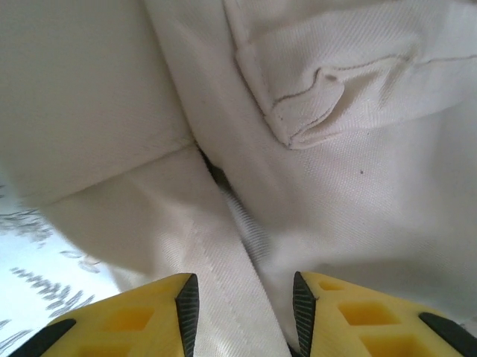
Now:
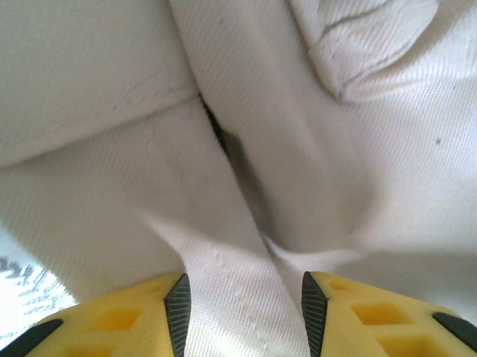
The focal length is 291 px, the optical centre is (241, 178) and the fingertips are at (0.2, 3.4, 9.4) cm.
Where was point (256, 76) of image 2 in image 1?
[231, 134]
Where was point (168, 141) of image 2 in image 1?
[174, 175]
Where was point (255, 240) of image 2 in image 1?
[240, 250]
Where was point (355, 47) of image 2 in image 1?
[295, 113]
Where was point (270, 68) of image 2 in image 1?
[240, 128]
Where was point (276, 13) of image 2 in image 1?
[240, 94]
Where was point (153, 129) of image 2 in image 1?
[163, 166]
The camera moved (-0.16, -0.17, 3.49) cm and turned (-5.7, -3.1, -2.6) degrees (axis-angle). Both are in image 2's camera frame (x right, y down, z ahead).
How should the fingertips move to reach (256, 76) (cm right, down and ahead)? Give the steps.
In image 1: (231, 134)
Lens distortion: small
Without the rotation = (231, 134) rotated by (5.7, 3.1, 2.6) degrees = (249, 104)
Shift in y = 104 - 76 = 28 px
Pixels from centre = 104 - 178 = -74 px
Depth = (focal length · move down - pixels from centre · move ahead) / shift = (291 · (-0.17) - (-74) · 3.49) / 28 = (-49.47 - (-258.26)) / 28 = 208.79 / 28 = 7.5 cm
Right of the camera = (x - centre x) · depth / focal length = (256 - 241) · 7.5 / 291 = 0.4 cm
Down from the camera = (y - centre y) · depth / focal length = (76 - 178) · 7.5 / 291 = -2.6 cm
Offset = (right, down, depth) - fingertips = (0.4, -2.6, 7.5) - (0.2, 3.4, 9.4) = (0.2, -6.0, -1.9) cm
Would the fingertips close on that exact spot? no
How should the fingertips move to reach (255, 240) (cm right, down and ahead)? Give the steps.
In image 1: (240, 250)
Lens distortion: small
Without the rotation = (240, 250) rotated by (5.7, 3.1, 2.6) degrees = (253, 220)
Shift in y = 220 - 240 = -20 px
Pixels from centre = 220 - 178 = 42 px
Depth = (focal length · move down - pixels from centre · move ahead) / shift = (291 · (-0.17) - 42 · 3.49) / (-20) = (-49.47 - 146.58) / (-20) = -196.05 / (-20) = 9.8 cm
Right of the camera = (x - centre x) · depth / focal length = (255 - 241) · 9.8 / 291 = 0.5 cm
Down from the camera = (y - centre y) · depth / focal length = (240 - 178) · 9.8 / 291 = 2.1 cm
Offset = (right, down, depth) - fingertips = (0.5, 2.1, 9.8) - (0.2, 3.4, 9.4) = (0.3, -1.3, 0.4) cm
Would the fingertips close on that exact spot? maybe
